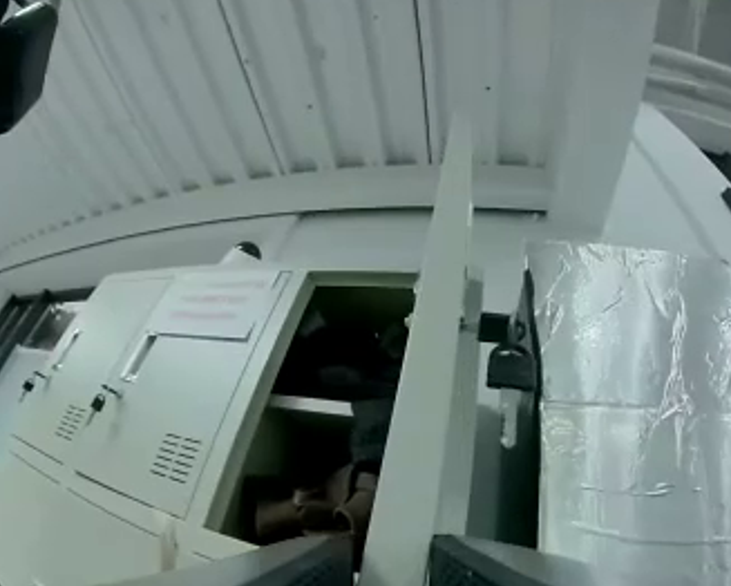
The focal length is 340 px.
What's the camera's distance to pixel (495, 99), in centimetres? Approximately 123.3 cm.
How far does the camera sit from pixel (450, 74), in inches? Approximately 48.1 in.
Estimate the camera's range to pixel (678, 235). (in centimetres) Approximately 114.3 cm.
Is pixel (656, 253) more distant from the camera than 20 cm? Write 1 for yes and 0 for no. 1
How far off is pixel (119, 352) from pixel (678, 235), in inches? Approximately 75.6 in.
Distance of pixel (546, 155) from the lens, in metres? Approximately 1.319 m.
